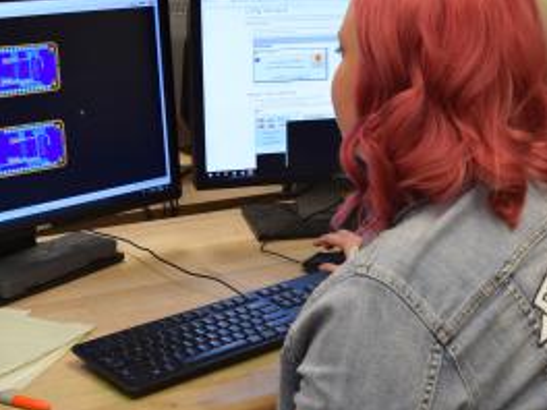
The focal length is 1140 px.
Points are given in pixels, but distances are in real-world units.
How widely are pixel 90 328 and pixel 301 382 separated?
56cm

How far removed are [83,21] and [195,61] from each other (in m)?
0.21

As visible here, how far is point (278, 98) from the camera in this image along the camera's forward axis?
6.23 ft

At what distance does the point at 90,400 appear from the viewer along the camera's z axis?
1.34 m

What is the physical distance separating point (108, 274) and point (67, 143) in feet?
0.67

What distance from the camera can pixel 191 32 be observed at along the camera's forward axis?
181 cm

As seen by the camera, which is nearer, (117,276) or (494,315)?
(494,315)

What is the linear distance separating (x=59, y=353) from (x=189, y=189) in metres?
0.78

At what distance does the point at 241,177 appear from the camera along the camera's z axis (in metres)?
1.92

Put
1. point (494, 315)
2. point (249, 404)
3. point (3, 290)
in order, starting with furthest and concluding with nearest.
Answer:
point (3, 290), point (249, 404), point (494, 315)

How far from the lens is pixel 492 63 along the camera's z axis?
1.05m

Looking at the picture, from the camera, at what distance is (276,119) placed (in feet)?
6.27

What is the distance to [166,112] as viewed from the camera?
1.81 meters

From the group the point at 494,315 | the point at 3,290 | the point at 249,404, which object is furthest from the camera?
the point at 3,290

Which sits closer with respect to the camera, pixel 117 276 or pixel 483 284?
pixel 483 284

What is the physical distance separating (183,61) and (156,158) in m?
0.45

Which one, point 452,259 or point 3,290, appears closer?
point 452,259

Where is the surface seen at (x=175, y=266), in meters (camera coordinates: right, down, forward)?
(-0.15, 0.10, 1.77)

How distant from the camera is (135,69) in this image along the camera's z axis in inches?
69.1

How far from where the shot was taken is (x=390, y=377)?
3.17ft

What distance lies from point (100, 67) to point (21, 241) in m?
0.29

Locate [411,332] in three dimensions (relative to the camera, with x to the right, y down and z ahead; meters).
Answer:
(0.12, 0.11, 0.97)

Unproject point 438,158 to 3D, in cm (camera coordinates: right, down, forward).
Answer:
(15, -4, 105)
